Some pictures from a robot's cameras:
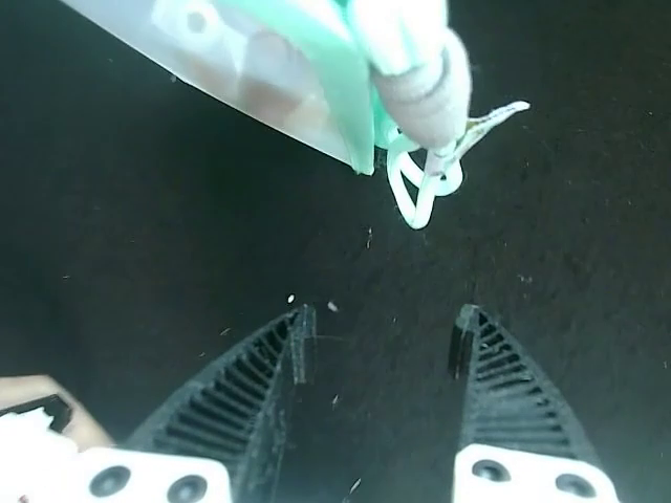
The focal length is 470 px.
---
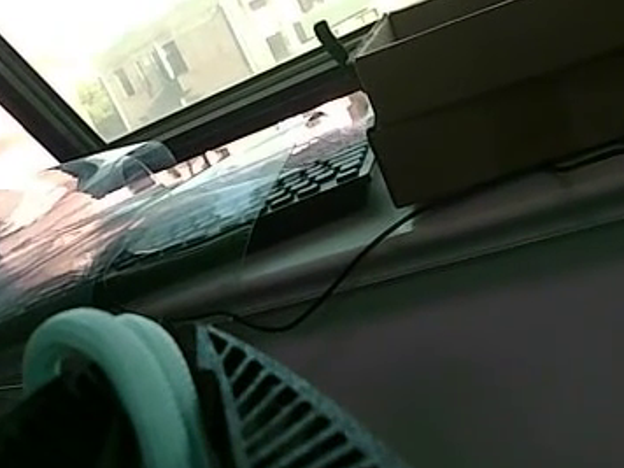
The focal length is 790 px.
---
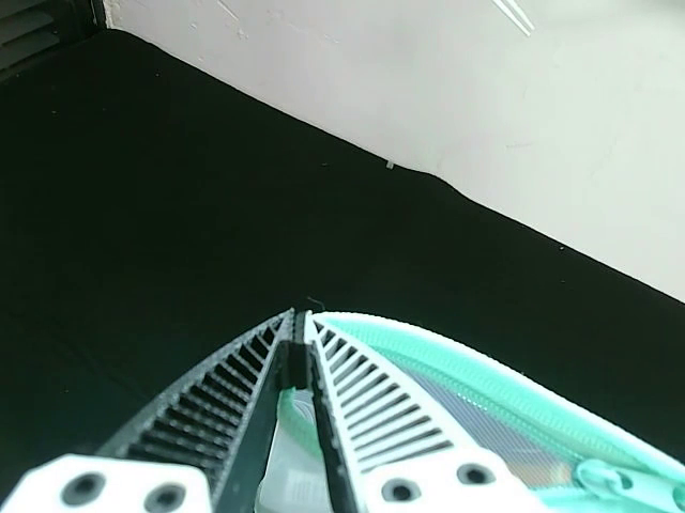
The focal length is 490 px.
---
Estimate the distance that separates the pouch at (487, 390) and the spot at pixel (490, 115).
12.2 in
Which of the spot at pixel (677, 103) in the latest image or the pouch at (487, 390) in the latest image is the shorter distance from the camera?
The pouch at (487, 390) in the latest image
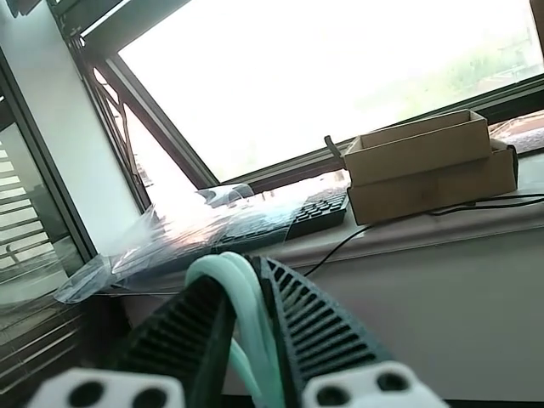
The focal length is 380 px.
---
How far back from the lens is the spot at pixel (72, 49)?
30.2 in
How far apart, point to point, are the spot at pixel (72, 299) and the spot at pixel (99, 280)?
2.1 in
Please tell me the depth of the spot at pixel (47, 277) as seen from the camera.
25.9 in
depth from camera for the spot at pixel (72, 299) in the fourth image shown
24.1 in
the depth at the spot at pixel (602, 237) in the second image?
16.9 in
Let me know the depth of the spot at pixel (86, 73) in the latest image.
30.7 in
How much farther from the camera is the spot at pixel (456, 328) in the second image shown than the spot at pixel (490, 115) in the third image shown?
2.6 in
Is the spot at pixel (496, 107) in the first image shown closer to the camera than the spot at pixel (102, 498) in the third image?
No
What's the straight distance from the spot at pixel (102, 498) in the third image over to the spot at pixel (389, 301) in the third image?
13.3 in
